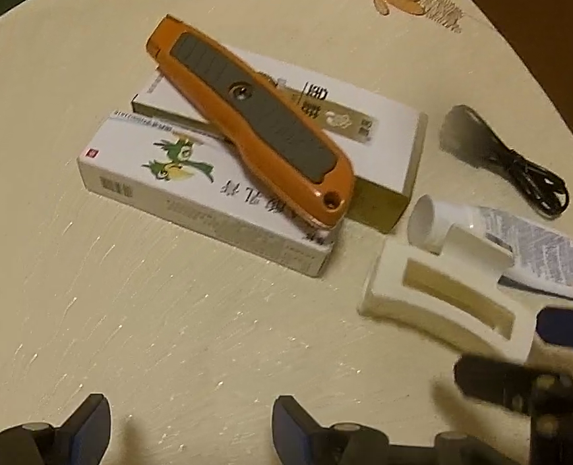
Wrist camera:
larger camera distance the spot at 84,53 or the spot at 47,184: the spot at 84,53
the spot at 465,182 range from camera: 0.288 m
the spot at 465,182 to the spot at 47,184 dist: 0.242 m
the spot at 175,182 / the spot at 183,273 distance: 0.044 m
